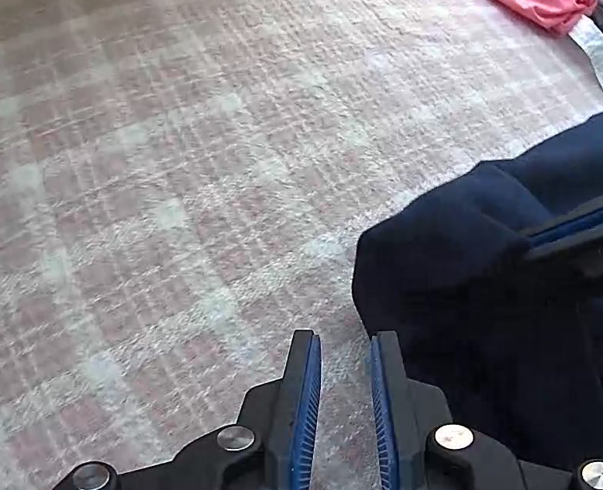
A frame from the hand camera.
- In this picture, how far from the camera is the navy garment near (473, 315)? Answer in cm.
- approximately 14.2 cm
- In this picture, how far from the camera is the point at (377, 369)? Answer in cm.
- approximately 10.2 cm
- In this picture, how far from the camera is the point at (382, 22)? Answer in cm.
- approximately 26.0 cm
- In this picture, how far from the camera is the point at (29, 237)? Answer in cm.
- approximately 14.7 cm
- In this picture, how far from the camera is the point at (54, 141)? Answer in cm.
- approximately 16.6 cm
